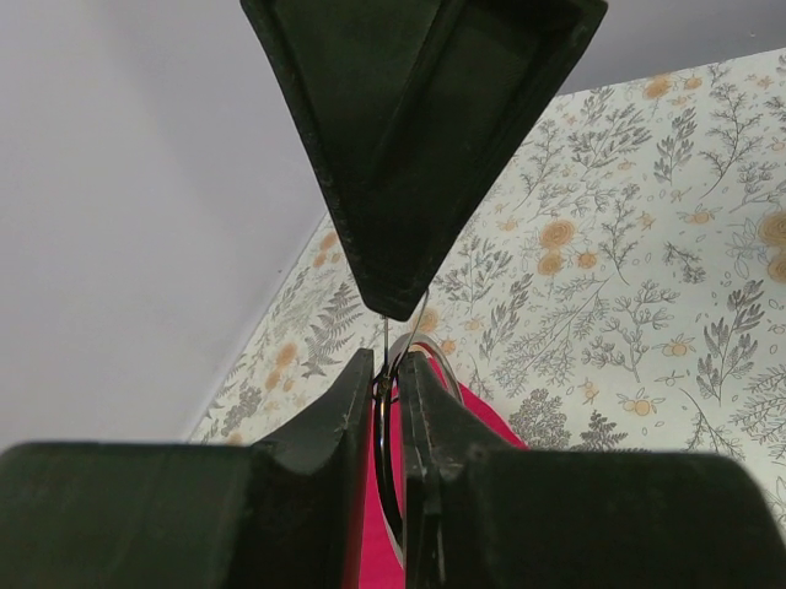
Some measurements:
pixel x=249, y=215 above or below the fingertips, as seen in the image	above
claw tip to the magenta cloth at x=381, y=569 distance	35 centimetres
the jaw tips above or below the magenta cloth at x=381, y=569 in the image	above
